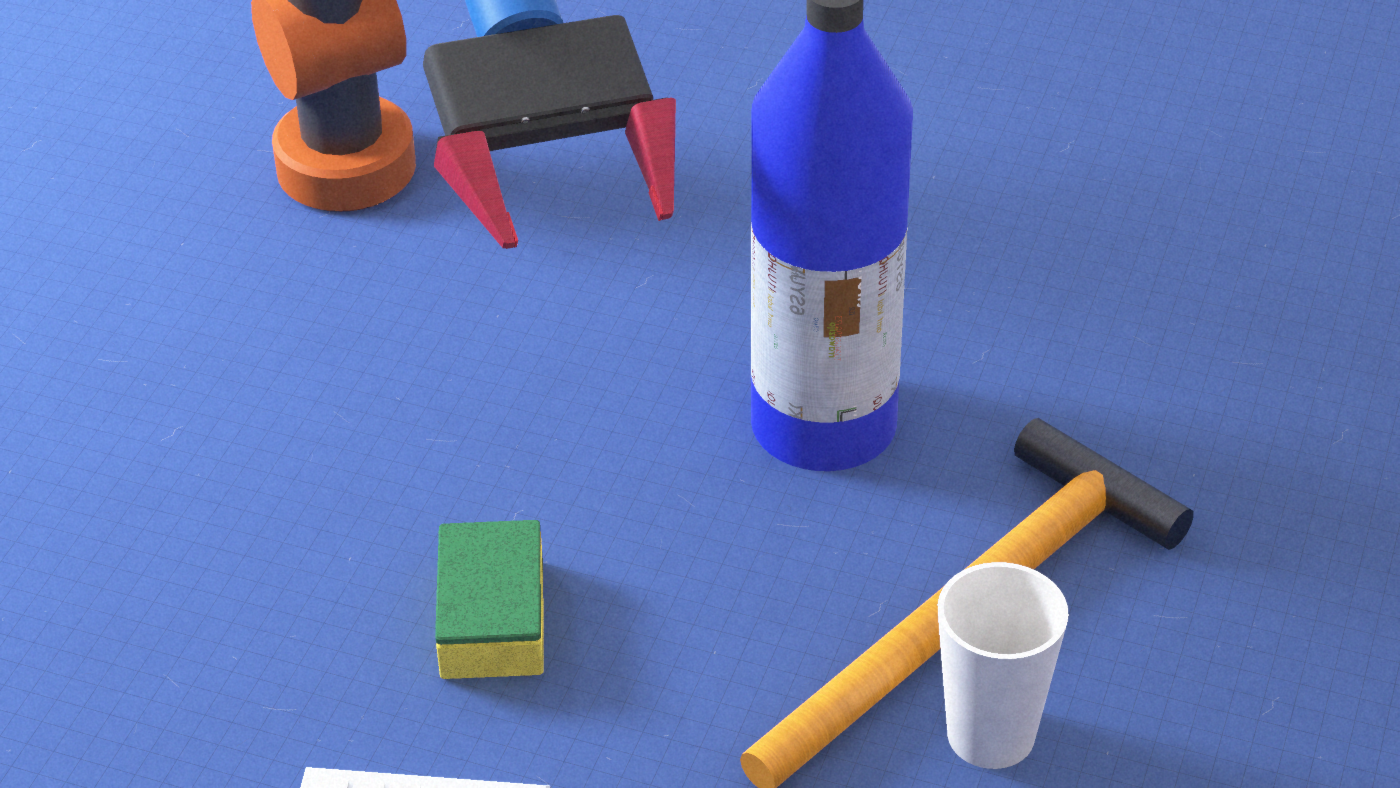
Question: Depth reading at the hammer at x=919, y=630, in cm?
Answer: 149 cm

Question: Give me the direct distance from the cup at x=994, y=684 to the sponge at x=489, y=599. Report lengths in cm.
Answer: 29 cm

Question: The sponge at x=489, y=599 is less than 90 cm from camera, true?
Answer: No

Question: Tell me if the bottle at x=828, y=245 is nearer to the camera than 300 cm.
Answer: Yes

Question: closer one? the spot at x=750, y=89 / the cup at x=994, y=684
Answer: The cup at x=994, y=684

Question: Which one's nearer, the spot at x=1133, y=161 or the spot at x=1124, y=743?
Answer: The spot at x=1124, y=743

